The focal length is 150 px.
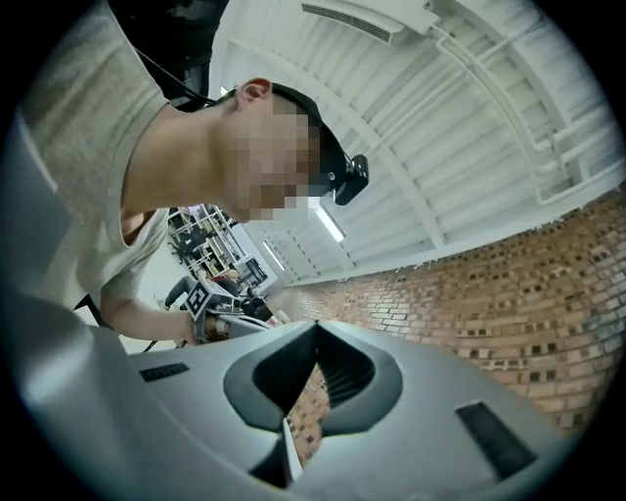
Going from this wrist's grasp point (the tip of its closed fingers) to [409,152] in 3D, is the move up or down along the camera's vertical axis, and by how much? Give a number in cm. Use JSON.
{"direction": "up", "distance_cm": 111.6}

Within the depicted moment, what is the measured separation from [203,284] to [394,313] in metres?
1.283

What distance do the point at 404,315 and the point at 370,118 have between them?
2.080 meters

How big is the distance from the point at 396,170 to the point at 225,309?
190.9 cm

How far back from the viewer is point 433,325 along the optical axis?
732 mm

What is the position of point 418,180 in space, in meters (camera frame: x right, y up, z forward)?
(1.182, 0.773, 1.390)

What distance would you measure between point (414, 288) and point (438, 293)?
10.11 inches

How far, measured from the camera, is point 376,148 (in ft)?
4.757

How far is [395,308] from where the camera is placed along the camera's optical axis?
1110 mm

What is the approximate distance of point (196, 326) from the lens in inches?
7.86

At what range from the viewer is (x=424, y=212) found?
56.62 inches

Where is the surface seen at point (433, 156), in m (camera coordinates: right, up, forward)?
(1.244, 0.962, 1.136)

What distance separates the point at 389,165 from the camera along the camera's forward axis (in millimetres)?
1452

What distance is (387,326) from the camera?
990mm

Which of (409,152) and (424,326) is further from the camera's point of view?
(409,152)

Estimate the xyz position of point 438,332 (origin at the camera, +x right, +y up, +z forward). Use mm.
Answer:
(753, -505, 665)

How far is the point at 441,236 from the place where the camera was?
142.0 cm

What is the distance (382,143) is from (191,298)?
2052 mm

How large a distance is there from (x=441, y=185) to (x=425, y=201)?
253 mm

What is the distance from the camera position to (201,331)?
0.198 m

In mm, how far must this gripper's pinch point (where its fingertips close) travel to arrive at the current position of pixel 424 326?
1094
